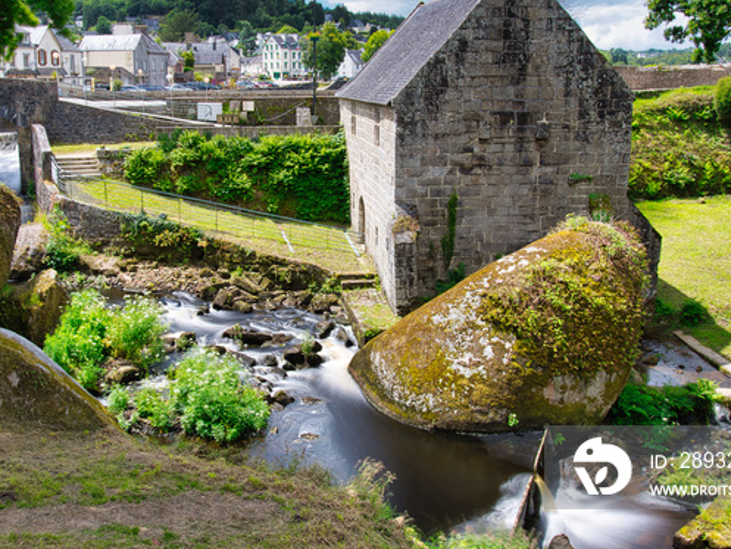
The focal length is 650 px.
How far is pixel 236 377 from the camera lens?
1058 cm

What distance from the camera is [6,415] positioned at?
297 inches

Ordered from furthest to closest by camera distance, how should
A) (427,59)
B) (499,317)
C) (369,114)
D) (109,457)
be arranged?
(369,114) → (427,59) → (499,317) → (109,457)

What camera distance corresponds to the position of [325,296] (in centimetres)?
1596

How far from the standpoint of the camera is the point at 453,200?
46.2 feet

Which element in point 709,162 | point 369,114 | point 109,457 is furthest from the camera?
point 709,162

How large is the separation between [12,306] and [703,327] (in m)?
13.8

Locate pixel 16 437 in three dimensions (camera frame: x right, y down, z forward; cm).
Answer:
(-400, 188, 721)

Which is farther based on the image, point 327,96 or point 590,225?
point 327,96

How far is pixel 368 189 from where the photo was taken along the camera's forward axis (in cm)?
1732

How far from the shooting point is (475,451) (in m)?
9.93

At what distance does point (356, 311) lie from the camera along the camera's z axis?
47.3 ft

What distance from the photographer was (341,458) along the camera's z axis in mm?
9747

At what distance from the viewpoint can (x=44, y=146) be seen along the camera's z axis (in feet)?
75.4

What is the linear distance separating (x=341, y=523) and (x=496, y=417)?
4444 millimetres

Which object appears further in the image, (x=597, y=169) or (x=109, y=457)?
(x=597, y=169)

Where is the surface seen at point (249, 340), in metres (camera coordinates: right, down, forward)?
(-2.47, 1.40, 13.63)

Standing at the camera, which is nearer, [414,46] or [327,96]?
[414,46]

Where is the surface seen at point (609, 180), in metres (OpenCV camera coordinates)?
(5.24, -2.04, 14.41)

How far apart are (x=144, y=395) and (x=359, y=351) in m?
4.11

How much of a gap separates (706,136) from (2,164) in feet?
123

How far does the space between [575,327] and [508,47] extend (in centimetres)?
627

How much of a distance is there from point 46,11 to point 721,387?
1197cm
